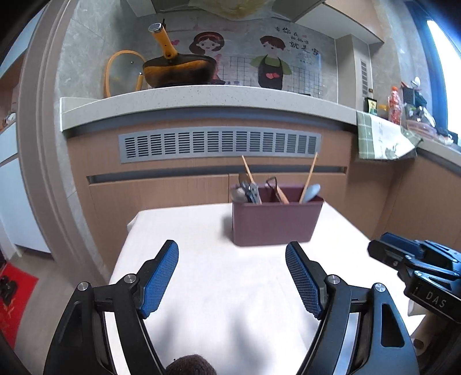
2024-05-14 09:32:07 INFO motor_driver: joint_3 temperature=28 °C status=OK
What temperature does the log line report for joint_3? The log line reports 28 °C for joint_3.
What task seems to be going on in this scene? Possibly handling kitchen utensils
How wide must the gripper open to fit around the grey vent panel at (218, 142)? Best guess: 7.9 cm.
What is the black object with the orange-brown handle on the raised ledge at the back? It looks like a frying pan.
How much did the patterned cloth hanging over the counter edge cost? Can't tell from a photo
